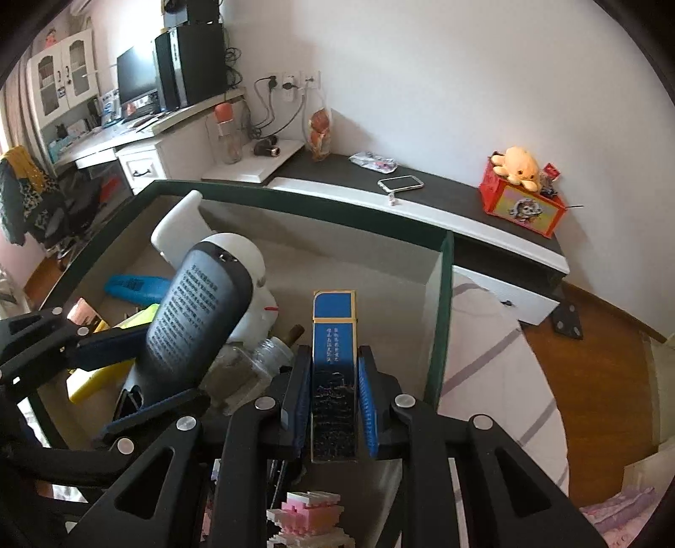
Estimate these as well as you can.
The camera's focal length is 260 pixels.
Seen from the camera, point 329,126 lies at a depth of 90.0 cm.
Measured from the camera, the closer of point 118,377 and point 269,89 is point 118,377.
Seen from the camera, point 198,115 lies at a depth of 71.4 cm.
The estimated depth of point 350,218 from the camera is 17.3 cm.
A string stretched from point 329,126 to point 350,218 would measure 94.5 cm.
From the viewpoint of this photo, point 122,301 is 17.1 cm away.
